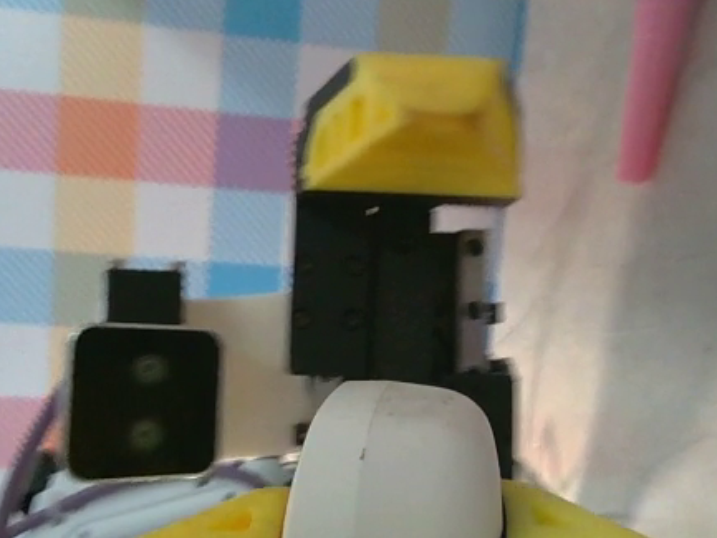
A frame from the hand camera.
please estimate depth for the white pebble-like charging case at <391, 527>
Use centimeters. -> Approximately 7.0 centimeters
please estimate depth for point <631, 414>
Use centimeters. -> Approximately 46.5 centimeters
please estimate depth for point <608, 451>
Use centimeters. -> Approximately 49.3 centimeters
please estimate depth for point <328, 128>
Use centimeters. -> Approximately 15.9 centimeters
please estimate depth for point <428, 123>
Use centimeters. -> Approximately 12.6 centimeters
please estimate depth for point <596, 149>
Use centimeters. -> Approximately 54.5 centimeters
